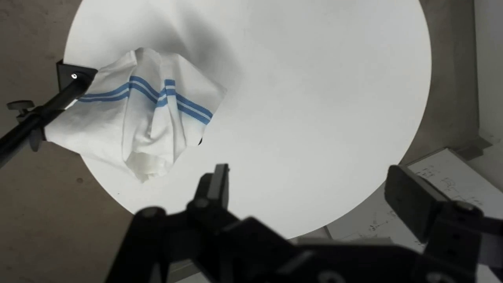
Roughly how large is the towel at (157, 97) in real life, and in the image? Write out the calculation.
Physical span ≈ 20.4 cm
Opposite edges: (99, 159), (190, 62)
Span in pixels = sqrt((190 - 99)^2 + (159 - 62)^2) = 133 px
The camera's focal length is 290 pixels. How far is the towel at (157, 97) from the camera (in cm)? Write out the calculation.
Distance from the camera = focal length * physical span / span in pixels = 290 * 20.4 / 133 = 44.5 cm
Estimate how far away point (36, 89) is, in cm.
136.0
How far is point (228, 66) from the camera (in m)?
0.658
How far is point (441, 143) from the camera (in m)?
1.746
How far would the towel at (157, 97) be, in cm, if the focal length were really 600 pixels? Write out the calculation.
Distance from the camera = focal length * physical span / span in pixels = 600 * 20.4 / 133 = 92.0 cm
